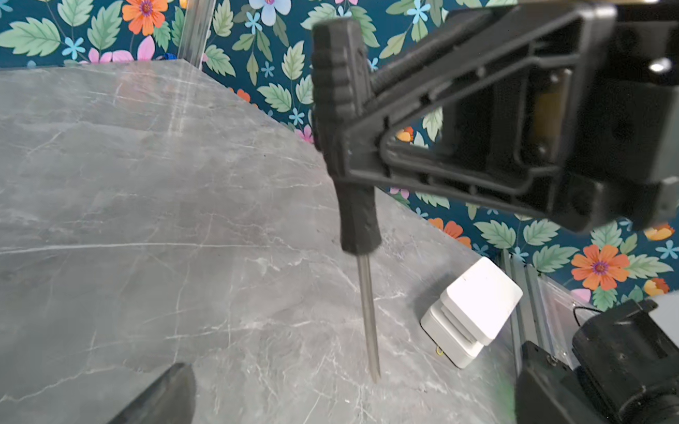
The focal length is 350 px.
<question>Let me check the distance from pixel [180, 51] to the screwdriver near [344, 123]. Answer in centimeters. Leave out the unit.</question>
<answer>71.0</answer>
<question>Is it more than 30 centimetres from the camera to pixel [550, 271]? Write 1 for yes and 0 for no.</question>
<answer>1</answer>
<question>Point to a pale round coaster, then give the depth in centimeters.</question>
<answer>no pale round coaster in view</answer>
